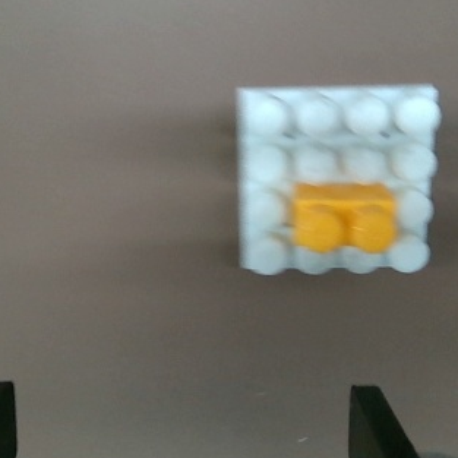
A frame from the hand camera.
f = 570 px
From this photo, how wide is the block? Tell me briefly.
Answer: Around 1.6 in, I'd say.
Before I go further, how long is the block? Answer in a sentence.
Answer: It measures roughly 2.6 in.
